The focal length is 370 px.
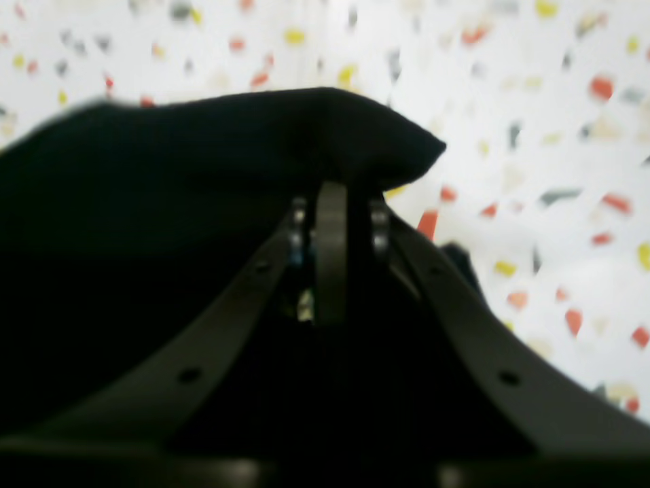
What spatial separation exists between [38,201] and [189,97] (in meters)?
0.081

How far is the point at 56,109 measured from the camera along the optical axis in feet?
0.637

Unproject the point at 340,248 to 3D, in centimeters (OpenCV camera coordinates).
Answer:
(0.4, 0.1, 9.5)

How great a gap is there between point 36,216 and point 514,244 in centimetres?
19.7

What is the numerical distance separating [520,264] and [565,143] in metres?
0.062

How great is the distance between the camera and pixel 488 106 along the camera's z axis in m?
0.172

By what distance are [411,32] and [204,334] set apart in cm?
17.9

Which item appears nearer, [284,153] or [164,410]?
[164,410]

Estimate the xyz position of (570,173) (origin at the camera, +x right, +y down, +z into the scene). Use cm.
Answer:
(11.2, -3.2, 16.3)

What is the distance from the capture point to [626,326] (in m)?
0.149

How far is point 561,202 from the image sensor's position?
16.1 cm

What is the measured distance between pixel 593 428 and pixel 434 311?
0.031 m

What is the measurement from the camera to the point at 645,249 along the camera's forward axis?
154 millimetres

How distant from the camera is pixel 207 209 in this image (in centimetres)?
14.3

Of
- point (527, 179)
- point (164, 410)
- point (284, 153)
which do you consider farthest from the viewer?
point (527, 179)

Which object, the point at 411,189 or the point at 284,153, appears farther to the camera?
the point at 411,189

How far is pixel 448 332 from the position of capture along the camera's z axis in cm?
6.6

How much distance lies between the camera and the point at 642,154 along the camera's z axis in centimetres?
16.1

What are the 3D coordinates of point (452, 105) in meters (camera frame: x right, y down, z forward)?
(0.061, -0.066, 0.174)

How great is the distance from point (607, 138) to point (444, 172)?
7.8 cm

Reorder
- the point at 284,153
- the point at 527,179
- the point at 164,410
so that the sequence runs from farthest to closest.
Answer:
1. the point at 527,179
2. the point at 284,153
3. the point at 164,410

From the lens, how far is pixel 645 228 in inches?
6.11

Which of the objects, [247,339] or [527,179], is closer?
[247,339]
